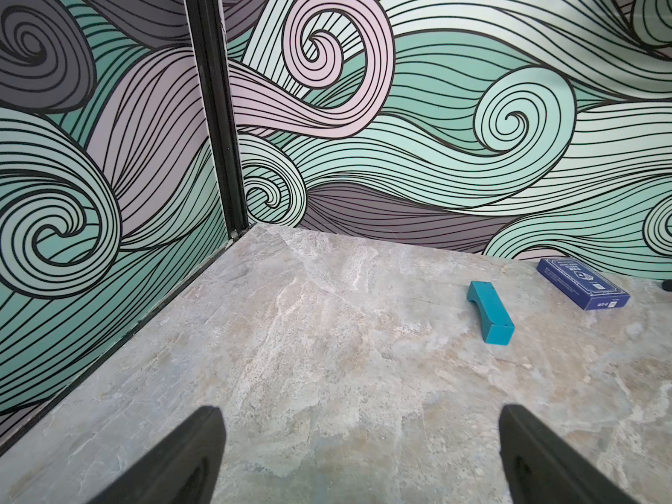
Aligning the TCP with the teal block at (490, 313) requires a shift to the right.
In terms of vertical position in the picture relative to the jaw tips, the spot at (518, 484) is further down.
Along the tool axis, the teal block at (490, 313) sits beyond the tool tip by 19 cm.
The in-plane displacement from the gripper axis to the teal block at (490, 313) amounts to 14 cm to the right and 10 cm down.
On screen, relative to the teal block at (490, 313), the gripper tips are lower.
